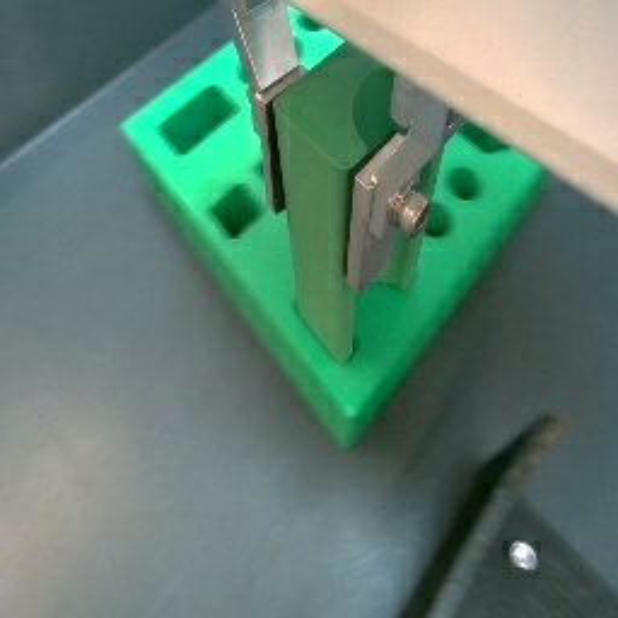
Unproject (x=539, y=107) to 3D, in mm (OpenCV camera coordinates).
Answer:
(39, -25, 62)

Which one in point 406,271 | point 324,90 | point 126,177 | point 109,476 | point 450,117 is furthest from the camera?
point 126,177

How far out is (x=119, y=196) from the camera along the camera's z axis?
12.32 inches

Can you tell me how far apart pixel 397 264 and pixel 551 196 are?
0.183 meters

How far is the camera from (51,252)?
293 millimetres

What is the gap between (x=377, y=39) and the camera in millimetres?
78

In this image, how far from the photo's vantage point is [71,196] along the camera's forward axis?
0.315m

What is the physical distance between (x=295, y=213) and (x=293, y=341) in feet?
0.226

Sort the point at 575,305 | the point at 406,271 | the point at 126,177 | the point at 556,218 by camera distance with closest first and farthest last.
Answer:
the point at 406,271 < the point at 575,305 < the point at 556,218 < the point at 126,177

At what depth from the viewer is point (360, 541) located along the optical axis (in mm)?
208

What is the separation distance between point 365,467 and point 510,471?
0.274ft

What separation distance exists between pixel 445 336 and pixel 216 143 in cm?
18.6

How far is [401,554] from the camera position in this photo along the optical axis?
0.205 m

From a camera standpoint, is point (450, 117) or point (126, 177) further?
point (126, 177)

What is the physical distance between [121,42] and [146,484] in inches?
12.44

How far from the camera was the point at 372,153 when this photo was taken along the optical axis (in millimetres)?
111

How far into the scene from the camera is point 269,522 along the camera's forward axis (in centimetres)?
21.3

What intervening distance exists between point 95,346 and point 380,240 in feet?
0.719

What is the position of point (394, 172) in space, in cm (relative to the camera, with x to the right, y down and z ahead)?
(2.7, -3.0, 10.9)

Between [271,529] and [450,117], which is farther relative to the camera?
[271,529]

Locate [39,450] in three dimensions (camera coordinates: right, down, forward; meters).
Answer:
(-0.164, 0.066, 0.233)

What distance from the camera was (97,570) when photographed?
0.206 metres
